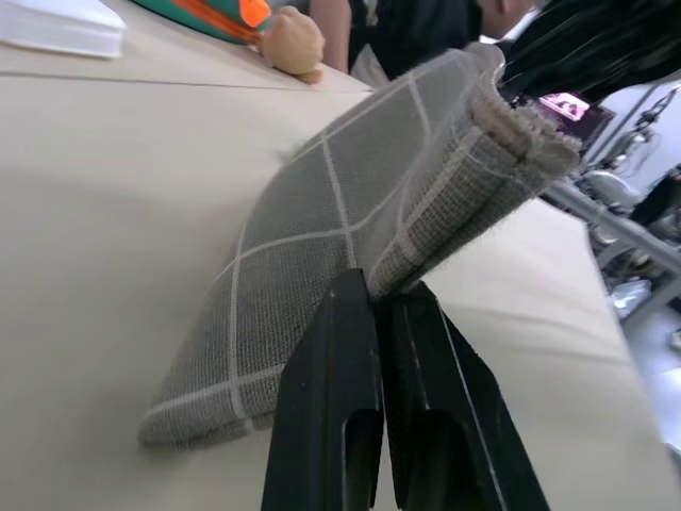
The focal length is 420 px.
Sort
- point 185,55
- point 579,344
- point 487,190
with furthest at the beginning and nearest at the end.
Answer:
point 185,55 → point 579,344 → point 487,190

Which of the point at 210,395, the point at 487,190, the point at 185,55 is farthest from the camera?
the point at 185,55

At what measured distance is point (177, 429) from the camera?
0.108 m

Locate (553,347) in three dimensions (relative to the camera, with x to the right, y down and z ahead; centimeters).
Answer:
(14.5, 5.9, 27.2)

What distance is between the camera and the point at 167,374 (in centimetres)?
11.9

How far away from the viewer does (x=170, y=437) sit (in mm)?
108

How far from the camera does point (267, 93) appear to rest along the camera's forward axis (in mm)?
419

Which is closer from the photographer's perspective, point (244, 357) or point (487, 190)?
point (487, 190)

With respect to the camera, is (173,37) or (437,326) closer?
(437,326)

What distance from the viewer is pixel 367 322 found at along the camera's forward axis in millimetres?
67

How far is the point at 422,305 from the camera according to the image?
7.0 cm

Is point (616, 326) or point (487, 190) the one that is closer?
point (487, 190)

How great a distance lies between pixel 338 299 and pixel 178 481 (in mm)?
70

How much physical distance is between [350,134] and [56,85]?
193 mm

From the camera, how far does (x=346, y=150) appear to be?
155 millimetres

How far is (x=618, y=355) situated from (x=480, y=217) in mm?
328

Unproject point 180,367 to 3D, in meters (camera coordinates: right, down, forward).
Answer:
(-0.042, 0.030, 0.115)

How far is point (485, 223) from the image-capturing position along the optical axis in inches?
2.56

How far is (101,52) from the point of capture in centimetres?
29.2

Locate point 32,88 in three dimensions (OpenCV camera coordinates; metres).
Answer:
(-0.164, -0.092, 0.227)

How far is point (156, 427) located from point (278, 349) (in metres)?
0.039

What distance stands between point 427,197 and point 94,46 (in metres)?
0.313

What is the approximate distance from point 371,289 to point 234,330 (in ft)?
0.169
